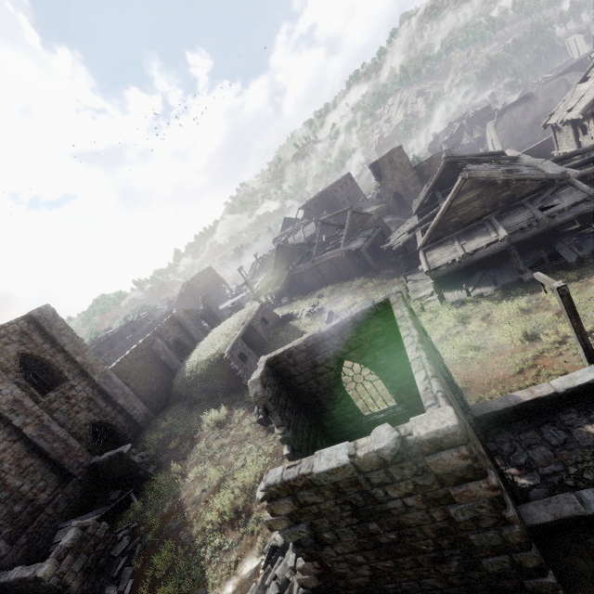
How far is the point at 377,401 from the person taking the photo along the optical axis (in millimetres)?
14578

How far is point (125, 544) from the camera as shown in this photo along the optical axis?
502 inches

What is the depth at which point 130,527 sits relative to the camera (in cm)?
1352

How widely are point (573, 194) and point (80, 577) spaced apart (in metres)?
28.6

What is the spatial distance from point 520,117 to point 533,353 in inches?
2139

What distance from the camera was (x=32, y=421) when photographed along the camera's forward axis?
54.0 feet

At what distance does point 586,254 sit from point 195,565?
23239 mm

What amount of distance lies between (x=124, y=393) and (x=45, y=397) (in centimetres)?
466

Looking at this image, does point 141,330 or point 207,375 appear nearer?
point 207,375

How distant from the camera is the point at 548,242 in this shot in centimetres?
1805

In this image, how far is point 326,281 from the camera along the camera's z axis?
35.0 meters

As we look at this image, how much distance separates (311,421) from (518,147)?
198 feet

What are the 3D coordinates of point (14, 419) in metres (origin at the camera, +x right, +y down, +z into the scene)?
(-15.14, 6.59, 15.91)

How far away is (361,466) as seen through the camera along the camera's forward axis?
5.34 metres

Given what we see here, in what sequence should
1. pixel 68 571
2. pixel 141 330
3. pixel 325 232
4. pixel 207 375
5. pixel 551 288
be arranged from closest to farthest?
pixel 551 288
pixel 68 571
pixel 207 375
pixel 141 330
pixel 325 232

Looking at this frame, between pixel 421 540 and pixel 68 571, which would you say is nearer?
pixel 421 540

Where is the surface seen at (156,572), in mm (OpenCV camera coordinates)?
(-5448, 10663, 11508)

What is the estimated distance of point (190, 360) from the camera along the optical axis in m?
23.4

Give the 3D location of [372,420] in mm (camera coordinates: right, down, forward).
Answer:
(3046, 4990, 11961)

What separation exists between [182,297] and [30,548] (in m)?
67.4

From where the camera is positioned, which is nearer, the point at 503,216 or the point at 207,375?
the point at 503,216

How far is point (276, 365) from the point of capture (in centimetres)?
1165

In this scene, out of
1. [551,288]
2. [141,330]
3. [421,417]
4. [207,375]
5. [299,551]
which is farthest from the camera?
[141,330]
